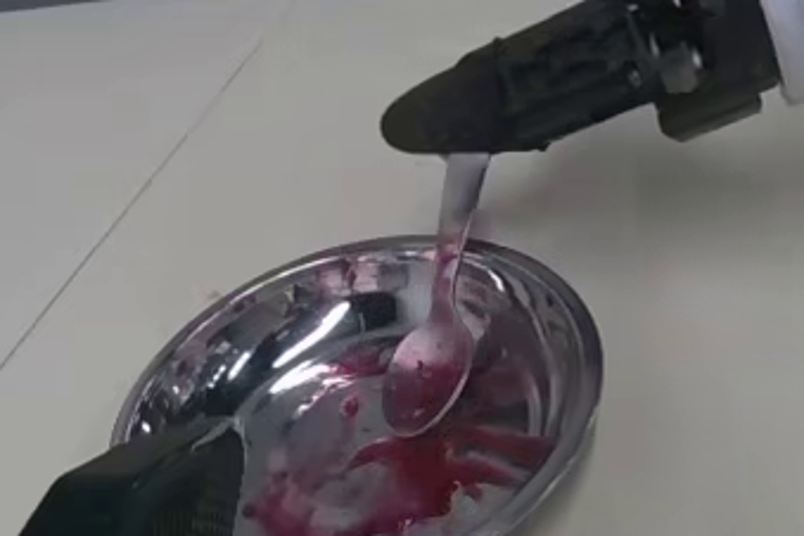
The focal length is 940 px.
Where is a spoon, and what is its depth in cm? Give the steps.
Location: (430, 364)
Edge pixels: (410, 435), (489, 157)
Size in pixels = √((489 − 410)² + (435 − 157)²) = 289 px
Real size ≈ 8.8 cm
Depth = focal length × real size / size in pixels = 940 × 8.8 / 289 = 28.6 cm
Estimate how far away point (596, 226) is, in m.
0.330
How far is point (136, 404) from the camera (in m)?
0.269
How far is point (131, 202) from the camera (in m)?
0.419
